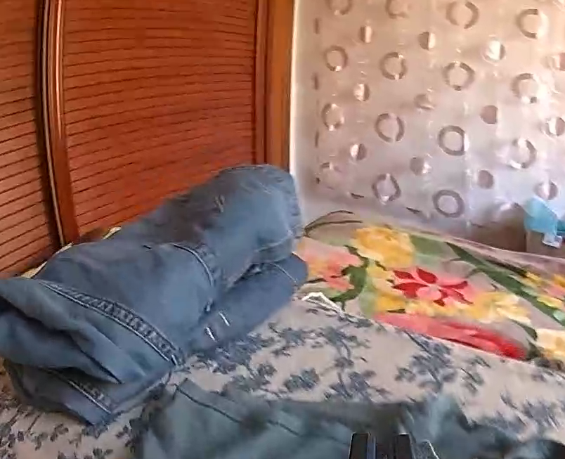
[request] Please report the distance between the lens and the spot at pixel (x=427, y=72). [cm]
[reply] 197.3cm.
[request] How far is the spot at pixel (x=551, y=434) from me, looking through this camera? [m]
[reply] 0.270m.
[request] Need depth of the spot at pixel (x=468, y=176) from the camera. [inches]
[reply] 78.1in.
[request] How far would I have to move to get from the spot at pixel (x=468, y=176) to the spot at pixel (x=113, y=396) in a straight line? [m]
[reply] 1.989m.
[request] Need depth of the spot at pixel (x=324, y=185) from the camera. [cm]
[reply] 247.8cm.
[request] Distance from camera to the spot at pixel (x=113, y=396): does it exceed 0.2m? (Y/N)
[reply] Y.
